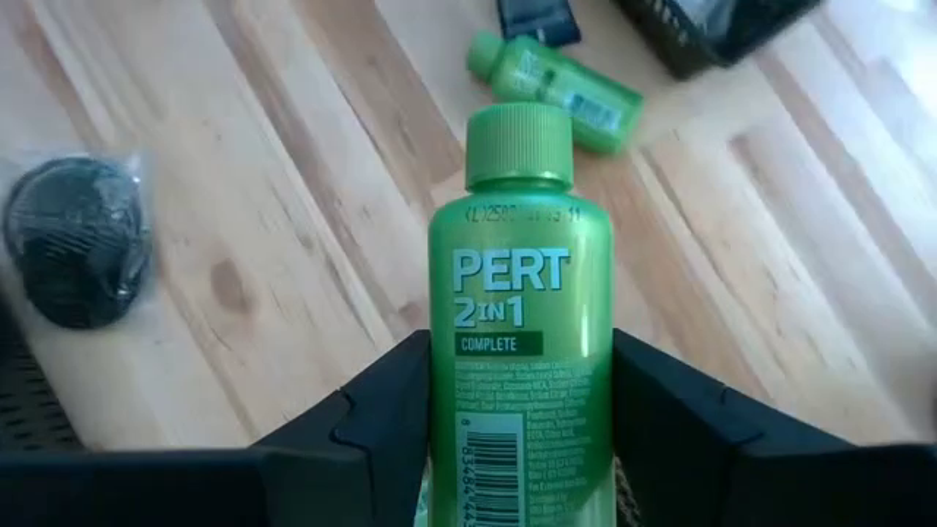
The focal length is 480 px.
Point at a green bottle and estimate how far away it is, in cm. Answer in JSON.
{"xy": [521, 287], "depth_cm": 8.2}
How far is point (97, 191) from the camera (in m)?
0.25
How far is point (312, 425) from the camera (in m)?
0.06
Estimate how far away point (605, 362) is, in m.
0.09
